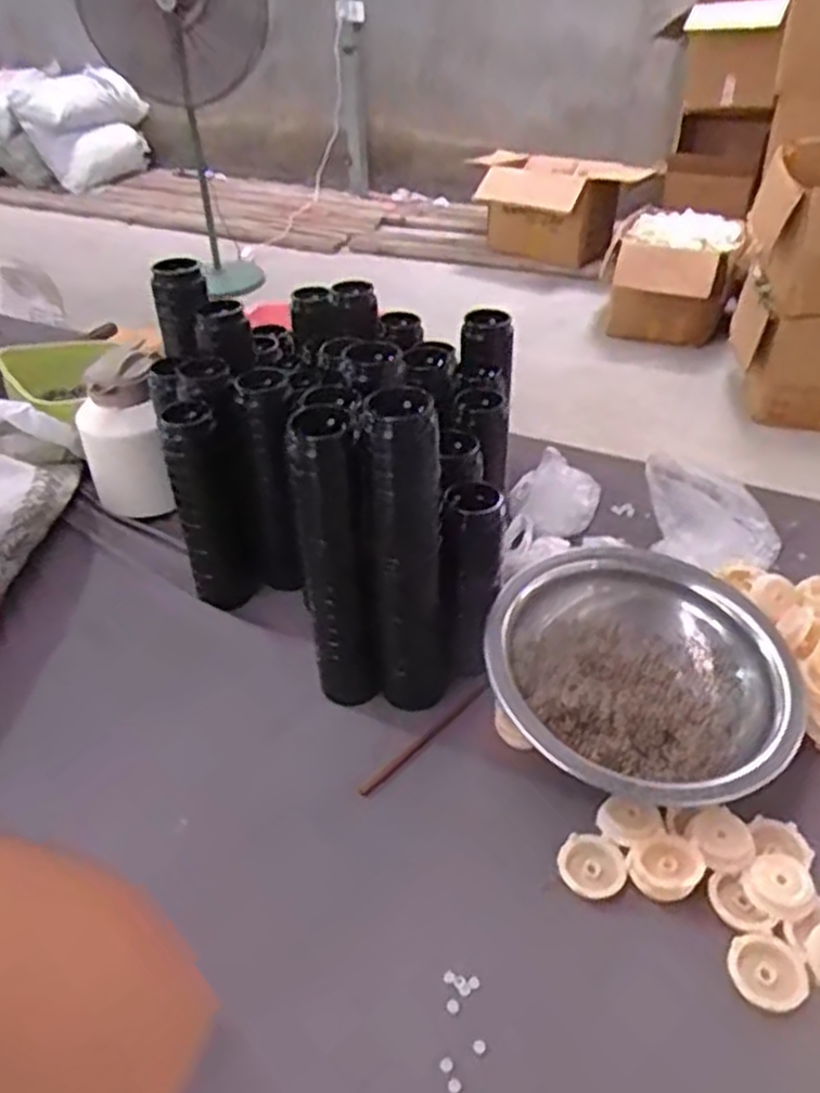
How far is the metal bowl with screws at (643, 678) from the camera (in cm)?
85.1
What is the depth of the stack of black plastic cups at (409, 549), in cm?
81.7
